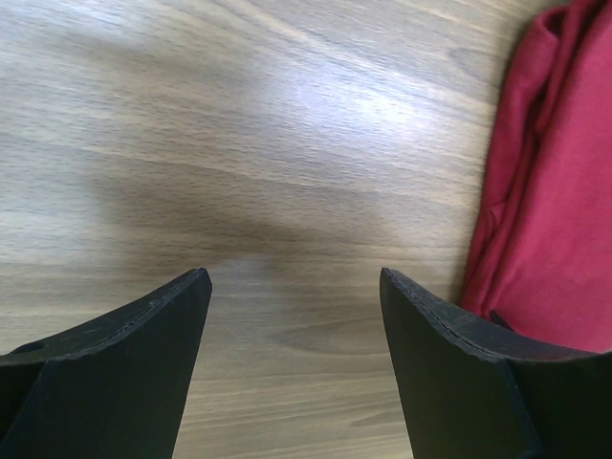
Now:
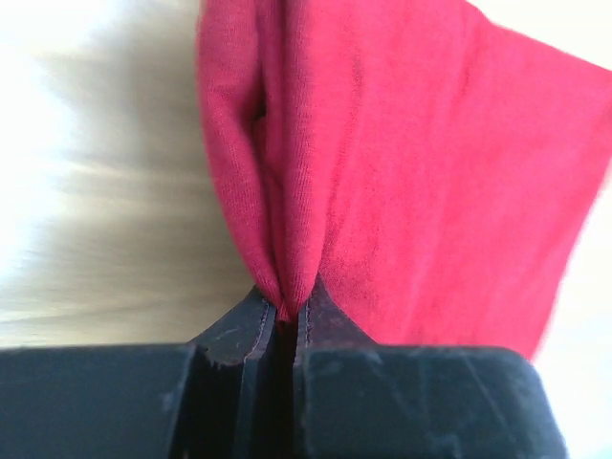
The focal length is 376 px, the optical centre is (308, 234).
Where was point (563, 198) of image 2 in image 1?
out of view
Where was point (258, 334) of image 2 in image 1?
on the gripper
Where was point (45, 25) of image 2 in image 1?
out of view
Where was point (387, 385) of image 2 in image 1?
on the gripper
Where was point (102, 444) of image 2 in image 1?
on the gripper
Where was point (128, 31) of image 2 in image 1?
out of view
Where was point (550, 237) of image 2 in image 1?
out of view
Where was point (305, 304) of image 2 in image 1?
on the gripper
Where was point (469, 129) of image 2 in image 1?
out of view
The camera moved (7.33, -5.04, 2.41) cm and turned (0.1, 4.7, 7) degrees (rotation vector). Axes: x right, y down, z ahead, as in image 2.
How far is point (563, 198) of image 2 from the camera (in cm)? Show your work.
In image 1: out of view, so can't triangulate
Depth ≈ 24.8 cm
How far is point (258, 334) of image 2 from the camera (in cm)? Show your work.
In image 1: it moves with the camera, so can't triangulate
Depth ≈ 8.3 cm
